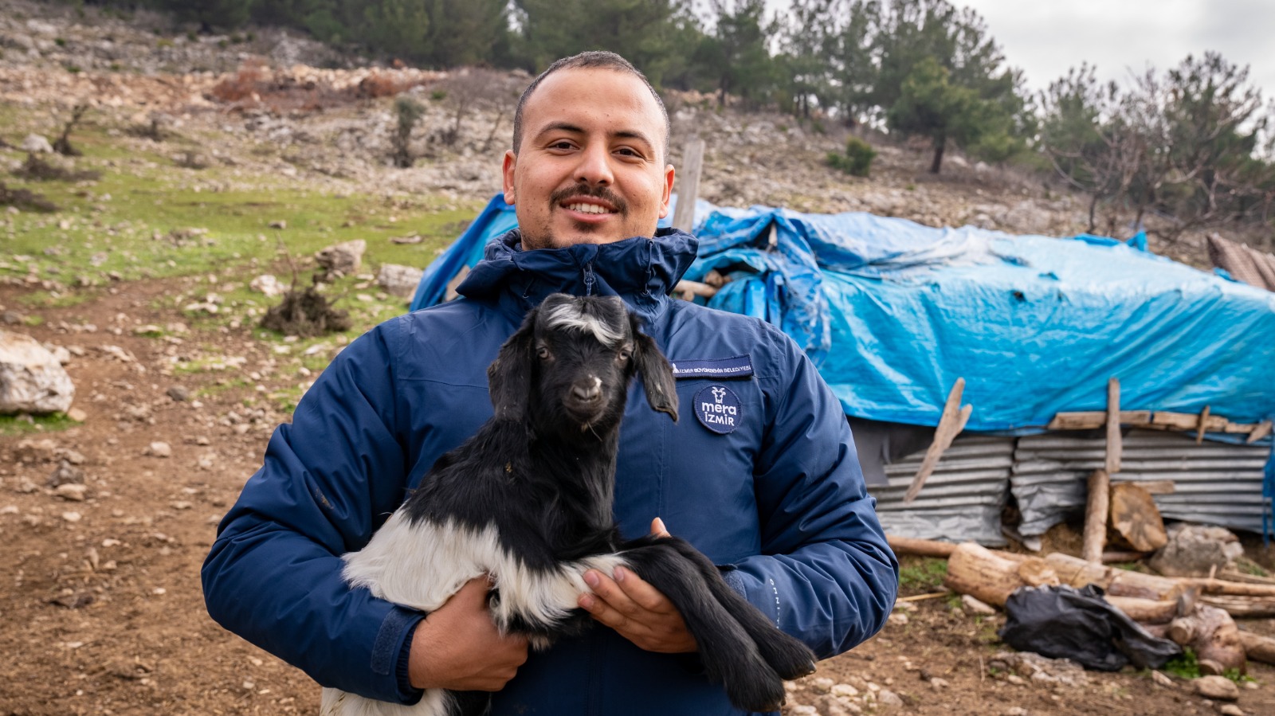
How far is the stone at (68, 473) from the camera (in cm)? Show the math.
Opposite edges: (48, 479), (84, 479)
Physical size ≈ 26.0 cm
Size in the image = 84 - 48 = 36 px
Focal length ≈ 800 px
Depth = focal length * physical size / size in the image = 800 * 26.0 / 36 = 577.8 cm
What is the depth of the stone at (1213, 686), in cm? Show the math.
Opposite edges: (1192, 685), (1238, 690)
Physical size ≈ 29.0 cm
Size in the image = sqrt((1238 - 1192)^2 + (690 - 685)^2) = 46 px
Depth = focal length * physical size / size in the image = 800 * 29.0 / 46 = 504.3 cm
